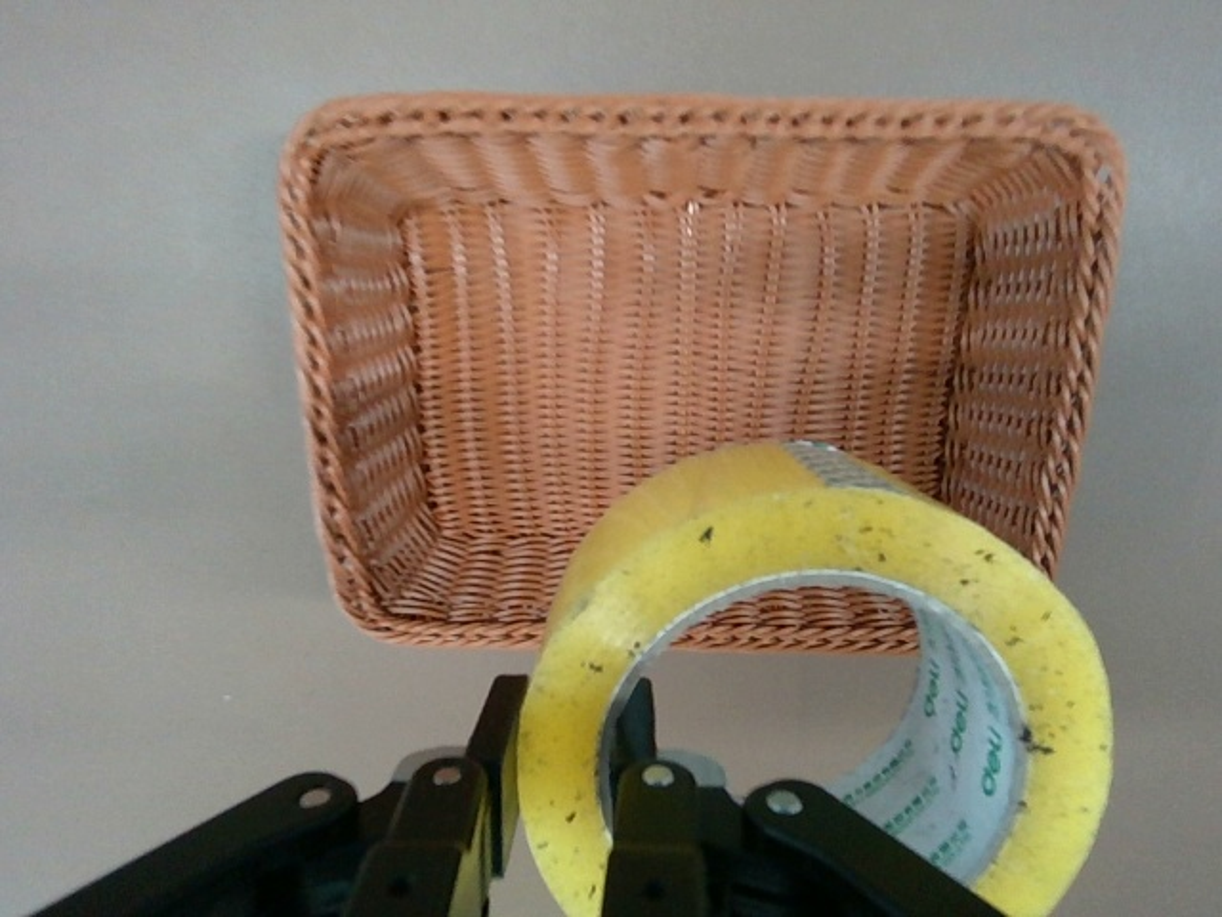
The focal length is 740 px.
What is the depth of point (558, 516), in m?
0.40
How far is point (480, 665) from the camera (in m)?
0.44
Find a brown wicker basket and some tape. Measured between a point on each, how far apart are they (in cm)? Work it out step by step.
Brown wicker basket: pixel (558, 297), depth ≈ 36.7 cm
Tape: pixel (990, 778), depth ≈ 14.3 cm
Gap in the image plane ≈ 17.7 cm
Depth gap = 36.7 - 14.3 = 22.4 cm
Total distance = √(gap in the image plane² + depth gap²) = √(17.7² + 22.4²) = 28.5 cm
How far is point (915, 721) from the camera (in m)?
0.17
